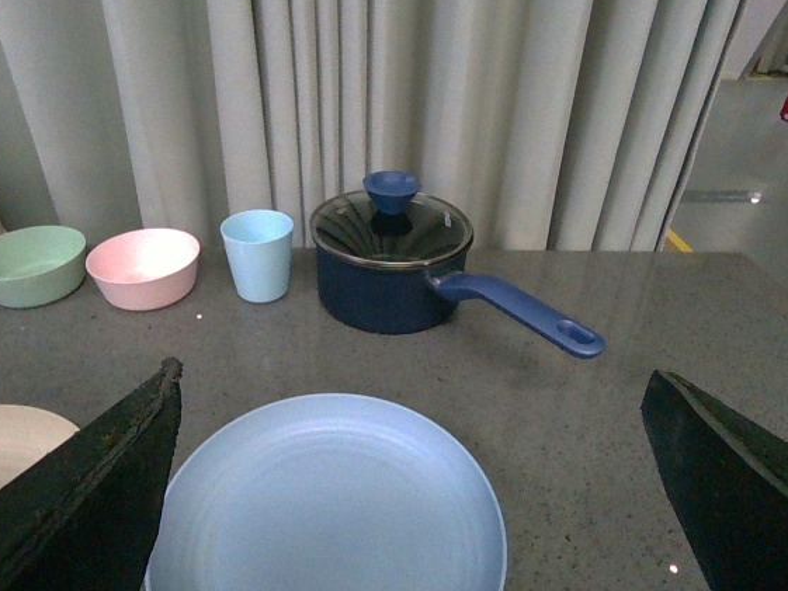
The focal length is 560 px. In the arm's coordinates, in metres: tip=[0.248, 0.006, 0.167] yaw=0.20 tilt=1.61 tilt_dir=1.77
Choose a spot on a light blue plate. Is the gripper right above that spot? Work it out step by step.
Light blue plate: pixel (326, 508)
Spot straight below the gripper: below the picture
Error right in the picture: about -0.038 m
Error up in the picture: about 0.185 m
Picture right, in the arm's axes = (cos(yaw), sin(yaw)) = (cos(0.20), sin(0.20)) = (0.980, 0.199)
Picture up, in the arm's axes = (-sin(yaw), cos(yaw)) = (-0.199, 0.980)
Move = error right * picture right + error up * picture up = -0.038 * (0.980, 0.199) + 0.185 * (-0.199, 0.980) = (-0.074, 0.174) m
Target = tip + move = (0.248, 0.006) + (-0.074, 0.174) = (0.174, 0.180) m
Distance to move = sqrt((-0.074)^2 + 0.174^2) = 0.189 m
Lined up (within 0.02 m)? 0.189 >= 0.02, so no
